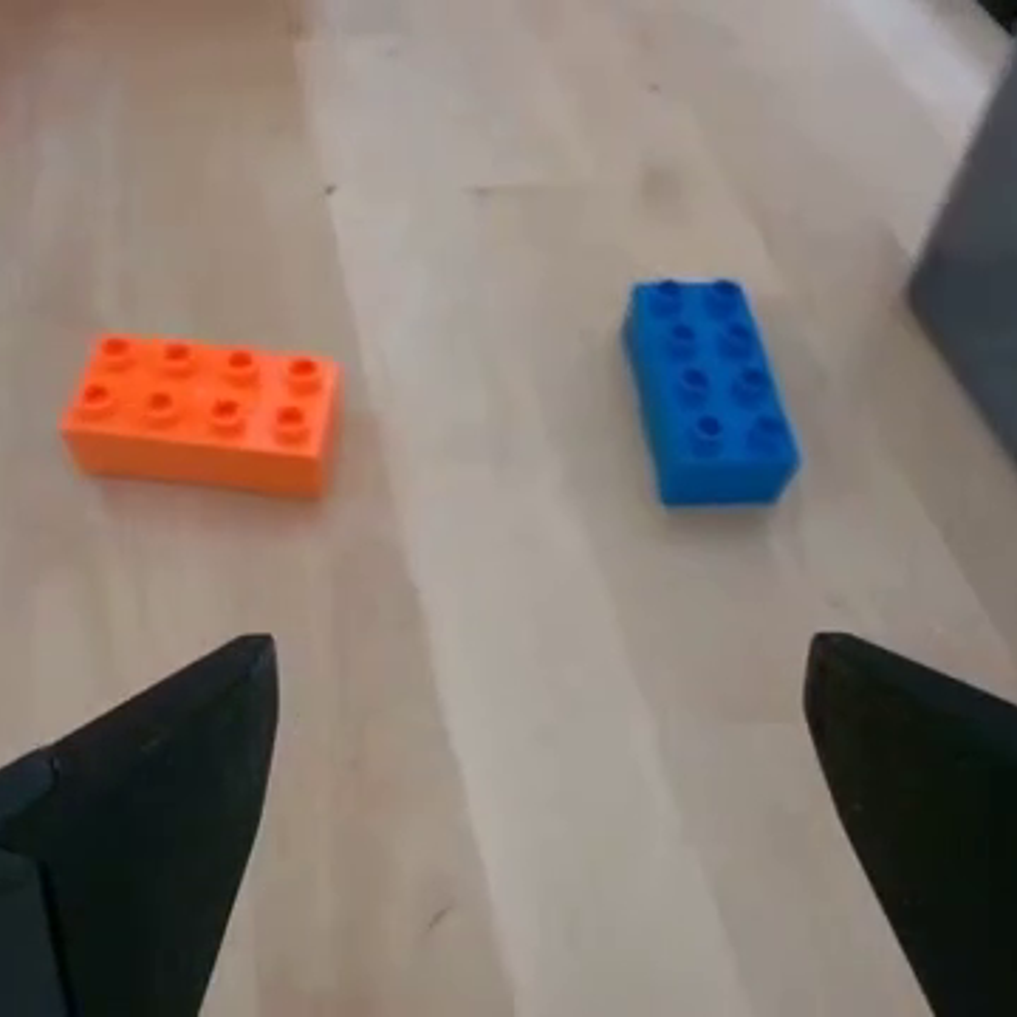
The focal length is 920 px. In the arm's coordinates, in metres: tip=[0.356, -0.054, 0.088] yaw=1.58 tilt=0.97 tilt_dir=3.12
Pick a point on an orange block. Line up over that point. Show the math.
Orange block: at (199, 416)
Going straight down, the gripper lands at: (484, 876)
Offset right in the image ≈ -0.070 m
Offset up in the image ≈ 0.102 m
Image right, in the arm's axes = (cos(yaw), sin(yaw)) = (cos(1.58), sin(1.58)) = (-0.009, 1.000)
Image up, in the arm's axes = (-sin(yaw), cos(yaw)) = (-1.000, -0.009)
Move = offset right · image right + offset up · image up = -0.070 · (-0.009, 1.000) + 0.102 · (-1.000, -0.009) = (-0.101, -0.071) m
Goal = tip + move = (0.356, -0.054) + (-0.101, -0.071) = (0.255, -0.125) m
Length of the move = √((-0.101)² + (-0.071)²) = 0.123 m
Already lined up (within 0.02 m)? 0.123 ≥ 0.02, so no
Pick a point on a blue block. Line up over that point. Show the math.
Blue block: at (713, 388)
Going straight down, the gripper lands at: (484, 876)
Offset right in the image ≈ 0.060 m
Offset up in the image ≈ 0.117 m
Image right, in the arm's axes = (cos(yaw), sin(yaw)) = (cos(1.58), sin(1.58)) = (-0.009, 1.000)
Image up, in the arm's axes = (-sin(yaw), cos(yaw)) = (-1.000, -0.009)
Move = offset right · image right + offset up · image up = 0.060 · (-0.009, 1.000) + 0.117 · (-1.000, -0.009) = (-0.118, 0.059) m
Goal = tip + move = (0.356, -0.054) + (-0.118, 0.059) = (0.238, 0.005) m
Length of the move = √((-0.118)² + 0.059²) = 0.132 m
Already lined up (within 0.02 m)? 0.132 ≥ 0.02, so no
